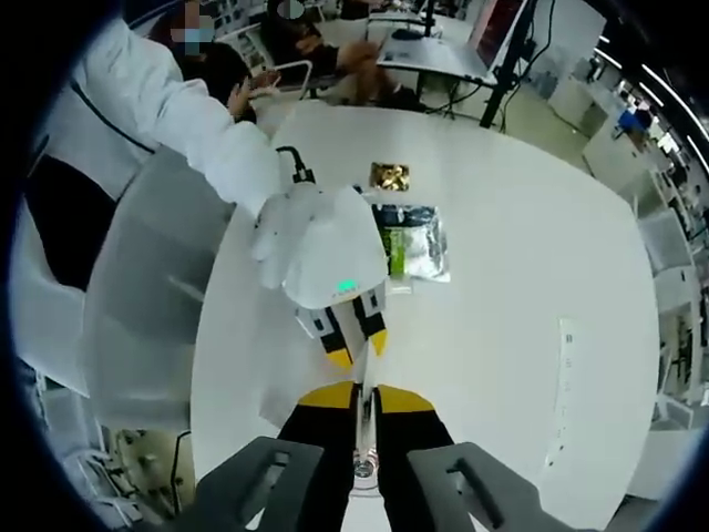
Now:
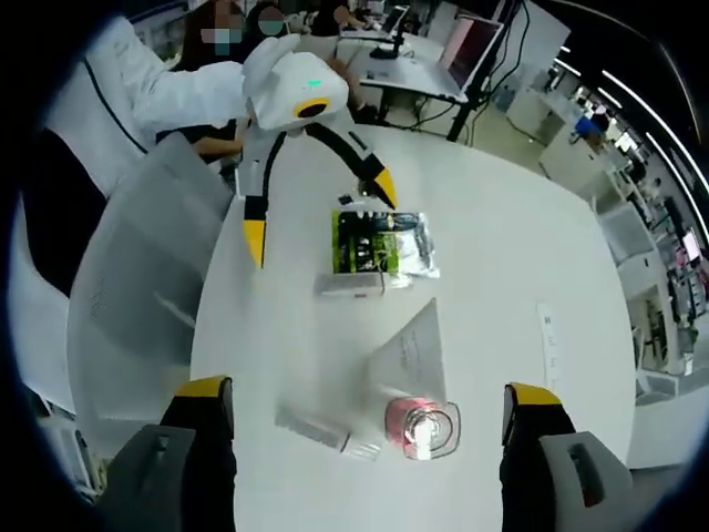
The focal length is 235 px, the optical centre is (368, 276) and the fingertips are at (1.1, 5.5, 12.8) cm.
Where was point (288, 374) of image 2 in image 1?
[278, 369]
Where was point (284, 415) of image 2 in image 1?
[268, 407]
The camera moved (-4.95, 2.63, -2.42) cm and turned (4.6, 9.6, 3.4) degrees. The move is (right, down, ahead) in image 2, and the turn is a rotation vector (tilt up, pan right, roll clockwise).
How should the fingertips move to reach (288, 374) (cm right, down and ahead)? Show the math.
Same point in image 1: (278, 369)
Lens distortion: large, but it mostly cancels out here
Without the rotation = (278, 369) rotated by (-4.6, -9.6, -3.4) degrees = (232, 408)
Parallax in x = 232 - 288 = -56 px
Pixels from centre = 232 - 368 = -136 px
Depth = (focal length × move right - pixels from centre × move ahead) / parallax = (235 × (-4.95) - (-136) × (-2.42)) / (-56) = (-1163.25 - 329.12) / (-56) = -1492.37 / (-56) = 26.6 cm
Right of the camera ≈ -10.1 cm
Down from the camera ≈ 12.3 cm
Offset = (right, down, depth) - fingertips = (-10.1, 12.3, 26.6) - (1.1, 5.5, 12.8) = (-11.2, 6.8, 13.8) cm
Is that point where the fingertips would close? no
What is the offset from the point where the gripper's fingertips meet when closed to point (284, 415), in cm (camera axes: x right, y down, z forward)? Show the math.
Same point in image 1: (268, 407)
Lens distortion: too large to triangulate
Depth by eye ≈ 21.8 cm
Right of the camera ≈ -9.5 cm
Down from the camera ≈ 15.6 cm
Offset = (right, down, depth) - fingertips = (-9.5, 15.6, 21.8) - (1.1, 5.5, 12.8) = (-10.6, 10.1, 9.0) cm
Is that point where the fingertips would close? no
